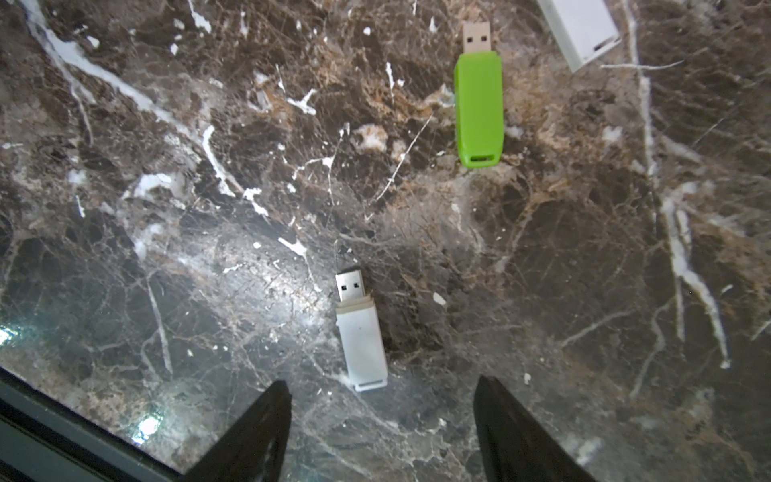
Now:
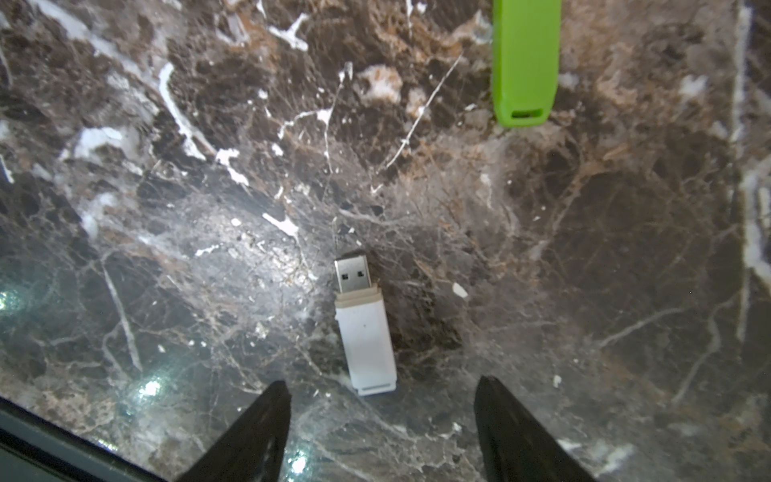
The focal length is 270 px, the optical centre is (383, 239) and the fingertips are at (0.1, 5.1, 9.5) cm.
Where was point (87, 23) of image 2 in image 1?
[153, 99]
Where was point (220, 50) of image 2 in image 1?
[250, 115]
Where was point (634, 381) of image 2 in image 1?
[594, 378]
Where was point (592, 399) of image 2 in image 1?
[559, 395]
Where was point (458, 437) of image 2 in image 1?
[444, 432]
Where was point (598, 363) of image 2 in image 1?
[561, 362]
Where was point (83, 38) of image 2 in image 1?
[149, 109]
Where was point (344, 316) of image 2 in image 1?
[343, 321]
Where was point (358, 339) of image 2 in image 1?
[355, 341]
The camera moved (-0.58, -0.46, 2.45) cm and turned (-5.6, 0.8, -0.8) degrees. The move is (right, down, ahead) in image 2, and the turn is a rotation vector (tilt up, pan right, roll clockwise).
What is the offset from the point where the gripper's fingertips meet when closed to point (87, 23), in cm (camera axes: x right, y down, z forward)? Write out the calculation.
In image 1: (153, 99)
Lens distortion: small
Corrected for the turn = (153, 99) rotated by (5.6, -0.8, 0.8) degrees = (135, 58)
Parallax in x = 135 - 87 = 48 px
Pixels from centre = 135 - 383 = -248 px
Depth = (focal length × move right - pixels from centre × move ahead) / parallax = (270 × (-0.58) - (-248) × 2.45) / 48 = (-156.6 - (-607.6)) / 48 = 451 / 48 = 9.4 cm
Right of the camera ≈ -10.4 cm
Down from the camera ≈ -7.0 cm
From the fingertips = (right, down, depth) - fingertips = (-10.4, -7.0, 9.4) - (0.1, 5.1, 9.5) = (-10.5, -12.1, -0.1) cm
Would closing now pinch that exact spot? no
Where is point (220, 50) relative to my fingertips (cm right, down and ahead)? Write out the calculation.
In image 1: (250, 115)
Lens distortion: small
Corrected for the turn = (250, 115) rotated by (5.6, -0.8, 0.8) degrees = (240, 78)
Parallax in y = 78 - 50 = 28 px
Pixels from centre = 78 - 239 = -161 px
Depth = (focal length × move down - pixels from centre × move ahead) / parallax = (270 × (-0.46) - (-161) × 2.45) / 28 = (-124.2 - (-394.45)) / 28 = 270.25 / 28 = 9.7 cm
Right of the camera ≈ -5.9 cm
Down from the camera ≈ -6.3 cm
From the fingertips = (right, down, depth) - fingertips = (-5.9, -6.3, 9.7) - (0.1, 5.1, 9.5) = (-6.0, -11.4, 0.2) cm
Would closing now pinch that exact spot? no
